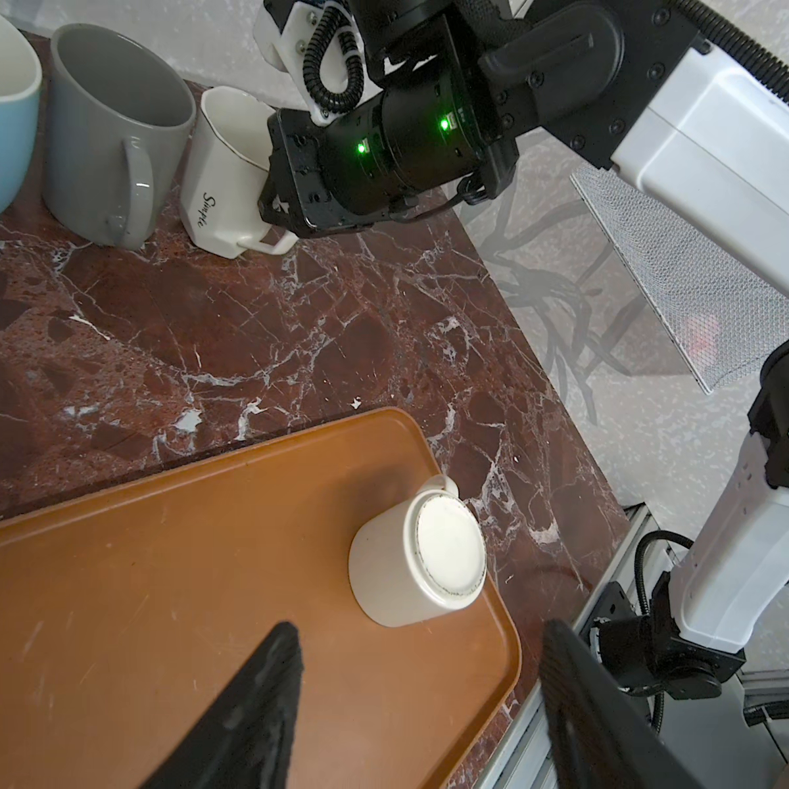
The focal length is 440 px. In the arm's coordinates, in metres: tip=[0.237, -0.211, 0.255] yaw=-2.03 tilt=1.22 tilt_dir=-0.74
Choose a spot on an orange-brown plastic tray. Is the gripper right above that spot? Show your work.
Orange-brown plastic tray: pixel (39, 650)
Spot straight below the gripper: (149, 720)
Gap right in the picture ≈ -0.062 m
Gap up in the picture ≈ 0.025 m
Picture right, in the arm's axes = (cos(yaw), sin(yaw)) = (cos(-2.03), sin(-2.03)) = (-0.443, -0.896)
Picture up, in the arm's axes = (-sin(yaw), cos(yaw)) = (0.896, -0.443)
Move = gap right × picture right + gap up × picture up = -0.062 × (-0.443, -0.896) + 0.025 × (0.896, -0.443) = (0.050, 0.044) m
Goal = tip + move = (0.237, -0.211) + (0.050, 0.044) = (0.287, -0.167) m
Length of the move = √(0.050² + 0.044²) = 0.067 m
Lined up (within 0.02 m)? 0.067 ≥ 0.02, so no
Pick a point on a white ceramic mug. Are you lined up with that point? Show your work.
White ceramic mug: pixel (228, 160)
Spot straight below the gripper: (149, 720)
Gap right in the picture ≈ -0.078 m (measured in the arm's xy plane; from this camera angle, the point appears right of the landing spot)
Gap up in the picture ≈ 0.313 m
Picture right, in the arm's axes = (cos(yaw), sin(yaw)) = (cos(-2.03), sin(-2.03)) = (-0.443, -0.896)
Picture up, in the arm's axes = (-sin(yaw), cos(yaw)) = (0.896, -0.443)
Move = gap right × picture right + gap up × picture up = -0.078 × (-0.443, -0.896) + 0.313 × (0.896, -0.443) = (0.315, -0.069) m
Goal = tip + move = (0.237, -0.211) + (0.315, -0.069) = (0.552, -0.280) m
Length of the move = √(0.315² + (-0.069)²) = 0.322 m
Lined up (within 0.02 m)? 0.322 ≥ 0.02, so no
